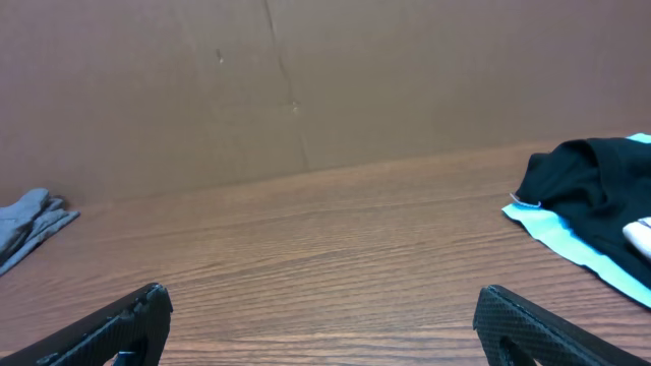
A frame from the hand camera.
- Taking depth into account, what's the distance between the spot at pixel (546,82) and the spot at pixel (359,204) (centimeters)?
- About 37.5 cm, straight-line.
- Taking depth into account, what's the distance between the spot at pixel (237,299) and the spot at pixel (244,238) (centimeters)?
- About 12.3 cm, straight-line.
- Taking depth into account, what's the distance between the spot at pixel (193,264) and the spot at pixel (488,81) (centimeters)?
- About 54.1 cm, straight-line.
- How far away from the viewer does the spot at pixel (237,299) sit (centimeters)?
- Its depth is about 36.9 cm.
- If I'm looking through this camera, how far away is the spot at pixel (193,264) (centimeters)?
- Approximately 44.7 cm.
- Where along the depth axis is the spot at pixel (216,99), counting from the camera (centimeters)?
- Close to 58.8 cm.
- Camera-to-spot at pixel (244,238) range (centimeters)?
- The depth is 48.0 cm.
